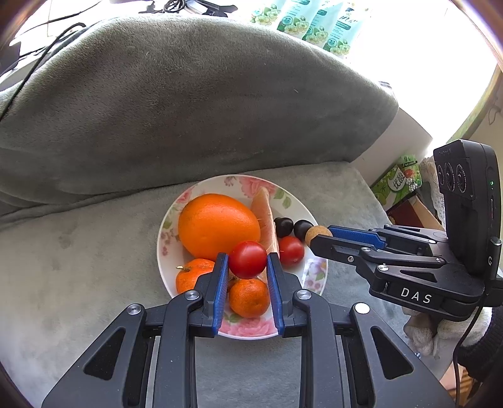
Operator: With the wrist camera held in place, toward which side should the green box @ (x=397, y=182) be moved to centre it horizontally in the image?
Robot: left
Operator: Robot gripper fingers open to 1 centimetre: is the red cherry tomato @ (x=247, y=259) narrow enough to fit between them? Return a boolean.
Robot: false
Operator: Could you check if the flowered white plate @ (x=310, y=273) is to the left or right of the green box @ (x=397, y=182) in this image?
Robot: left
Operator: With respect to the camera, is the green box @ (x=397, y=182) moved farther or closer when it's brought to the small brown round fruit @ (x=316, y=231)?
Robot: closer
